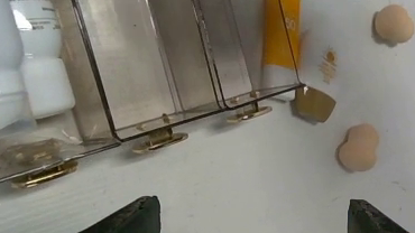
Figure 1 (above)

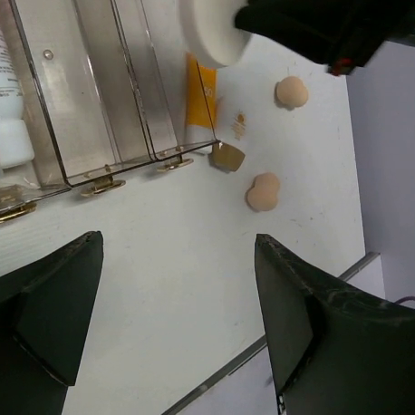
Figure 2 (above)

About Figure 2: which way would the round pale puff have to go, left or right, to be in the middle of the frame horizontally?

left

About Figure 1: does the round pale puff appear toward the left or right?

right

